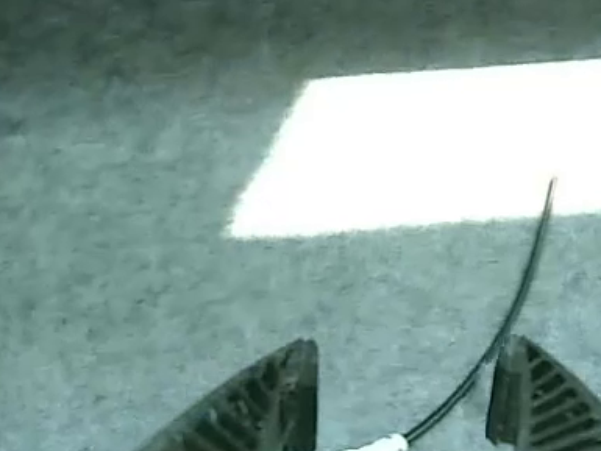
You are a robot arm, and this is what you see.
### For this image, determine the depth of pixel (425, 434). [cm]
Depth: 25.7 cm.

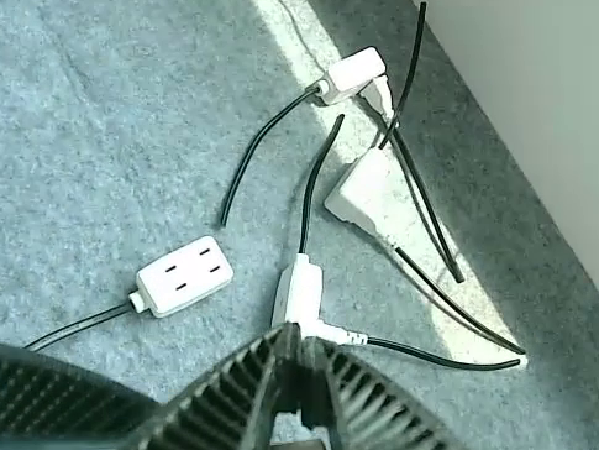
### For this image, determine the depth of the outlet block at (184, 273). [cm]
Depth: 29.6 cm.

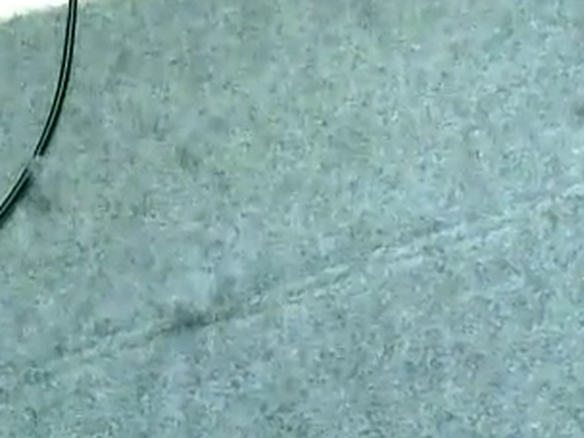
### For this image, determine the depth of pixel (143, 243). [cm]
Depth: 31.4 cm.

